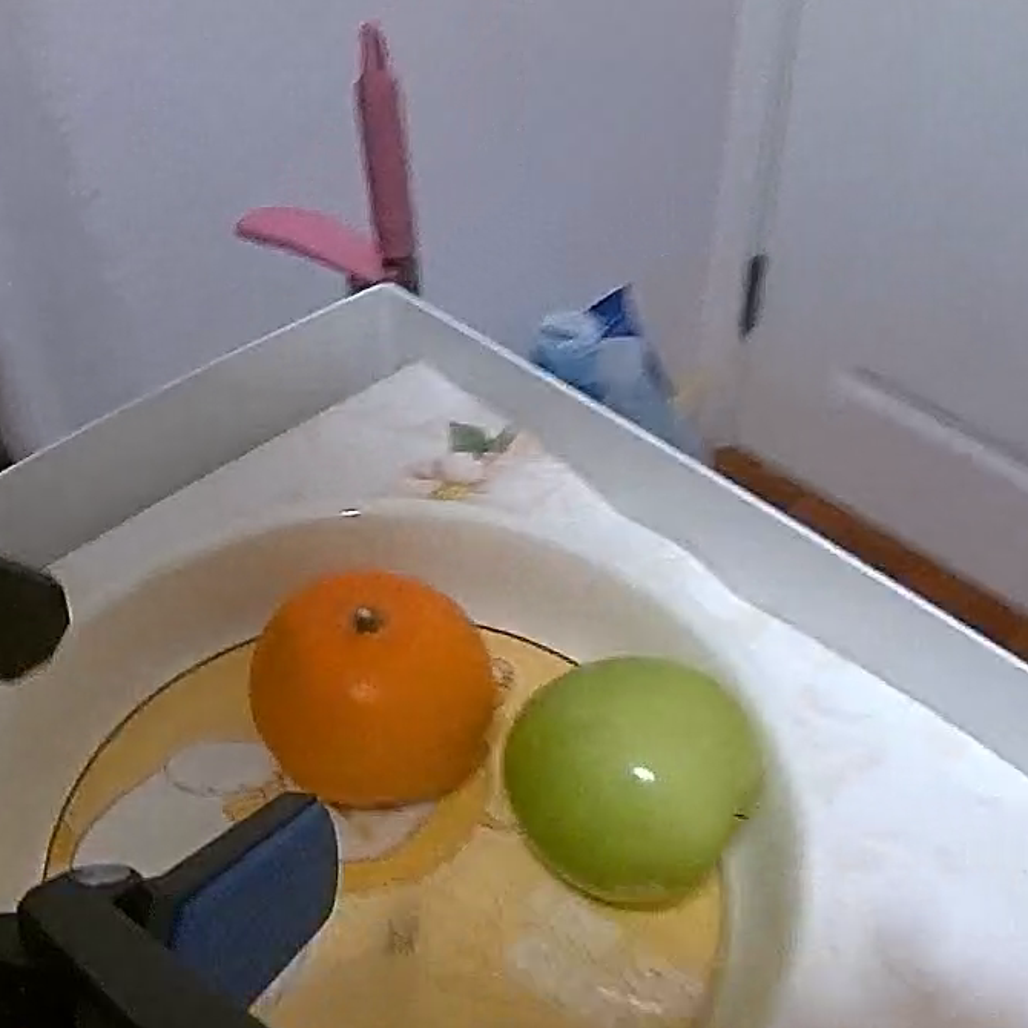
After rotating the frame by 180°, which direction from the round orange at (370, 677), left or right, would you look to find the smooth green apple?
left
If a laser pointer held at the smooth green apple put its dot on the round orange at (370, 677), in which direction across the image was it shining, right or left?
left
